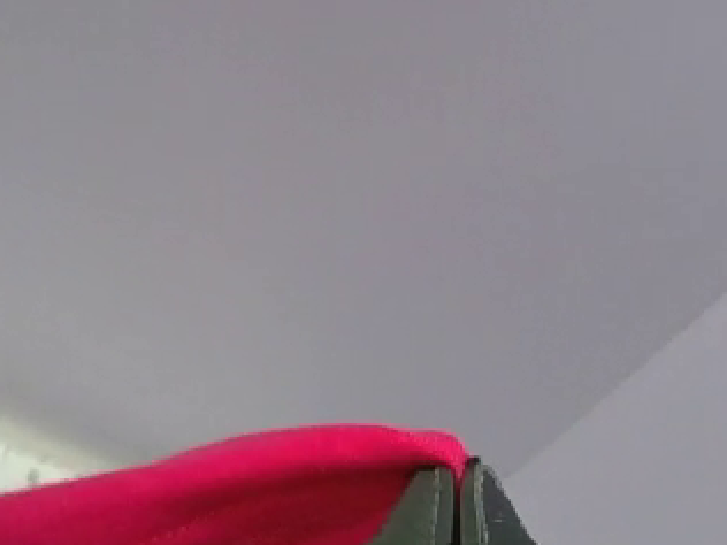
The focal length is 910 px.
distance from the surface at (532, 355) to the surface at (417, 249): 0.136 m
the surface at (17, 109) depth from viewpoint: 0.634 m
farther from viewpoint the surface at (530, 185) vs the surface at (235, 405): the surface at (235, 405)
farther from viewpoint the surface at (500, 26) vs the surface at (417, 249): the surface at (417, 249)
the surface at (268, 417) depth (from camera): 0.789 m
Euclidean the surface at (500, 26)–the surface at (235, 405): 0.394 m
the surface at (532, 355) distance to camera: 0.719 m
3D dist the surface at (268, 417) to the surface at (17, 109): 0.314 m
